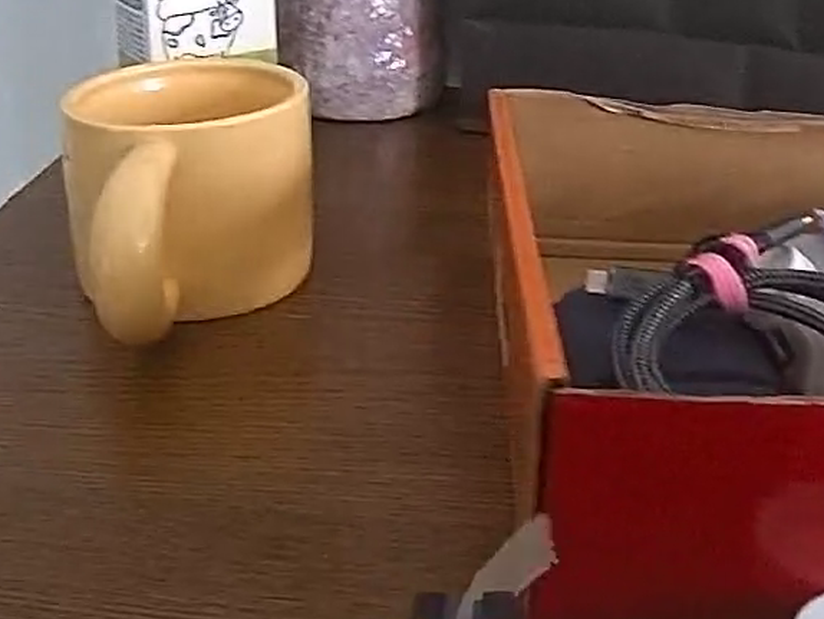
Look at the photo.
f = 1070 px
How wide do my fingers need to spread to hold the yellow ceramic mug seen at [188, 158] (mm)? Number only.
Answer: 90
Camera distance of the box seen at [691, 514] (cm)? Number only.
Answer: 23.2
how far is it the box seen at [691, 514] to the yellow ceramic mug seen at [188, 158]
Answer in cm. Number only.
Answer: 21.4
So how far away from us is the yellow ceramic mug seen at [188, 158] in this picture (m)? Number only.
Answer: 0.353
